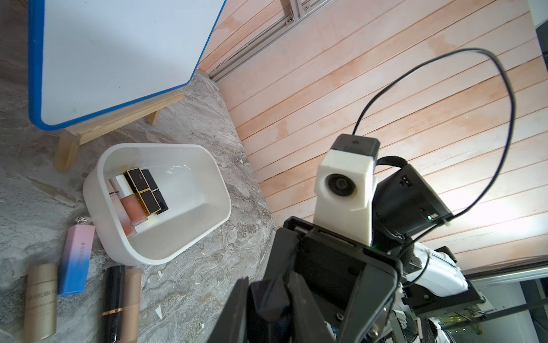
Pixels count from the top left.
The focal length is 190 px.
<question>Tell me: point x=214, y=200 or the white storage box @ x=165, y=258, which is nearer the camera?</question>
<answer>the white storage box @ x=165, y=258</answer>
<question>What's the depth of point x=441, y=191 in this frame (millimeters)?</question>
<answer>658 mm</answer>
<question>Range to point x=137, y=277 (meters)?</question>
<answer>0.259 m</answer>
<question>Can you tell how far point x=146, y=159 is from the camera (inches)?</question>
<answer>12.7 in</answer>
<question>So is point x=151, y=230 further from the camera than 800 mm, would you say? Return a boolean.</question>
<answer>false</answer>
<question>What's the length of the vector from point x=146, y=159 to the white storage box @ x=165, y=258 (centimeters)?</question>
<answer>16.0 cm</answer>
